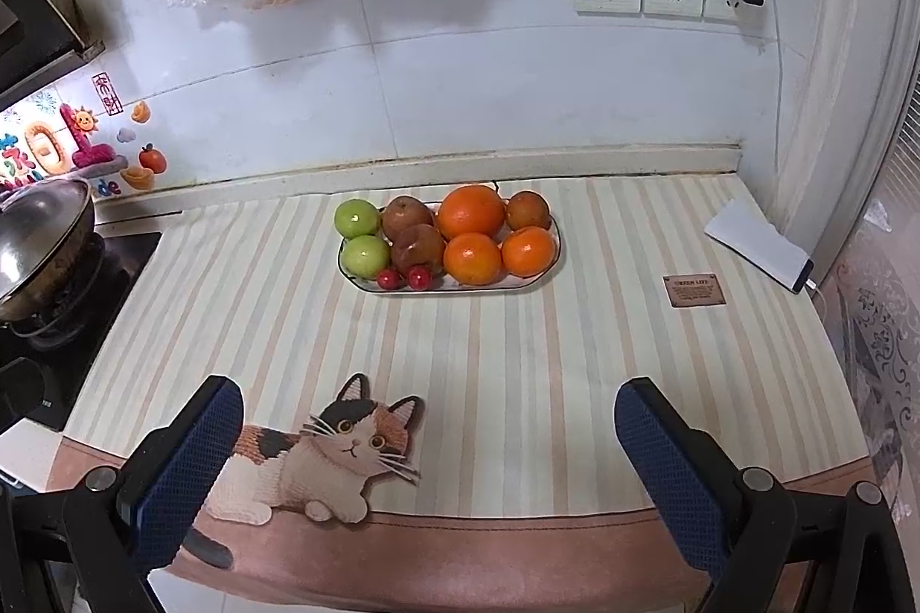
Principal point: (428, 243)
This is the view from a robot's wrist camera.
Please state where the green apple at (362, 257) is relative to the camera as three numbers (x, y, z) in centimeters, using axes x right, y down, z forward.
(-7.5, 0.9, 54.1)

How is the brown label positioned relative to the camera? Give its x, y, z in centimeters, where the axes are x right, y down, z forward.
(31.5, 5.0, 49.0)

